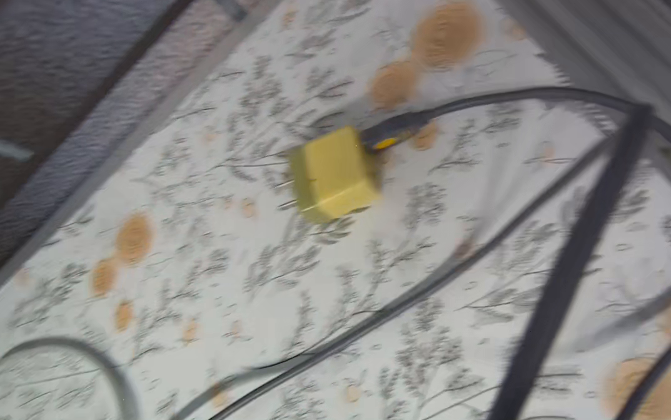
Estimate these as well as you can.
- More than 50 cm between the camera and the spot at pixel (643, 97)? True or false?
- false
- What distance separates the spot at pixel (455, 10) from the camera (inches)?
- 10.4 in
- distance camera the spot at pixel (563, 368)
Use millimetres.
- 192 mm
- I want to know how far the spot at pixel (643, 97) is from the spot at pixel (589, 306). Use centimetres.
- 10.7 cm
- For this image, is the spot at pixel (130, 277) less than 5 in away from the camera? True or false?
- false
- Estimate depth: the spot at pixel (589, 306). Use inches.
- 7.7 in
